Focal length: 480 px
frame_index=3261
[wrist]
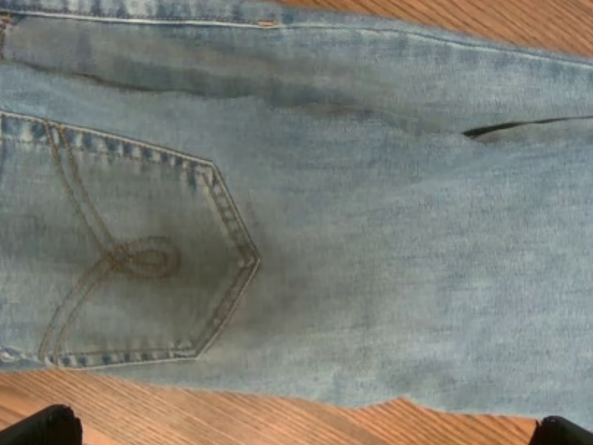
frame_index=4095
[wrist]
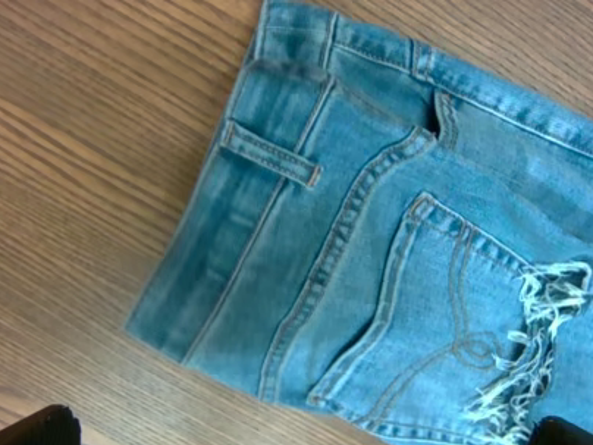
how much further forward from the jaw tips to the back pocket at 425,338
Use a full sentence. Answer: Ignoring sideways offset, the back pocket at 425,338 is ahead of the fingertips along the tool axis by 166 mm.
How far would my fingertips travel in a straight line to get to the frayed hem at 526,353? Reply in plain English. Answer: Distance from the fingertips to the frayed hem at 526,353: 243 mm.
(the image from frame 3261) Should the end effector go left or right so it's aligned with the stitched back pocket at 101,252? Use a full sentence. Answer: The stitched back pocket at 101,252 lies to the gripper's left.
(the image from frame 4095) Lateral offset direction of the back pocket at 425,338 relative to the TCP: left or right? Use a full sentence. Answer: The side of the gripper that the back pocket at 425,338 is on is the right.
